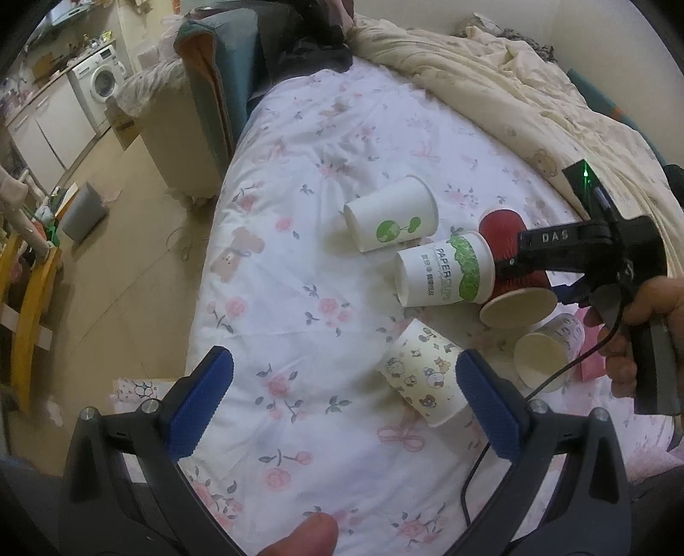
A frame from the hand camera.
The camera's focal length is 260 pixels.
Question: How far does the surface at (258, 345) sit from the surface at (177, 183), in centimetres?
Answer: ~82.1 centimetres

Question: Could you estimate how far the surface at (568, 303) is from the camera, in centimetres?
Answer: About 20.4 centimetres.

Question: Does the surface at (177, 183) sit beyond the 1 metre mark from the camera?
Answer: No.

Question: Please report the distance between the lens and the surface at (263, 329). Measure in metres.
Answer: The depth is 0.220 metres.

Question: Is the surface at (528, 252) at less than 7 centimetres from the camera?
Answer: No.

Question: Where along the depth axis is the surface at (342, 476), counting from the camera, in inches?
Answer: 6.6 inches.

